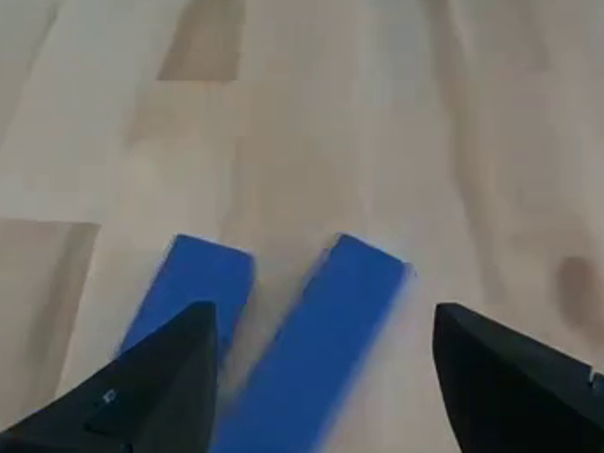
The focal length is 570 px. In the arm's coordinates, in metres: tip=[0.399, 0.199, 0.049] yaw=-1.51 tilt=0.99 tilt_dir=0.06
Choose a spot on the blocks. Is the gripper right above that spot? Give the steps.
Blocks: pixel (284, 348)
Spot straight below the gripper: (328, 398)
Error right in the image: about -0.011 m
Error up in the image: about 0.012 m
Image right, in the arm's axes = (cos(yaw), sin(yaw)) = (cos(-1.51), sin(-1.51)) = (0.061, -0.998)
Image up, in the arm's axes = (-sin(yaw), cos(yaw)) = (0.998, 0.061)
Move = error right * image right + error up * image up = -0.011 * (0.061, -0.998) + 0.012 * (0.998, 0.061) = (0.011, 0.012) m
Goal = tip + move = (0.399, 0.199) + (0.011, 0.012) = (0.410, 0.211) m
Length of the move = sqrt(0.011^2 + 0.012^2) = 0.016 m
Lined up (within 0.02 m)? 0.016 < 0.02, so yes
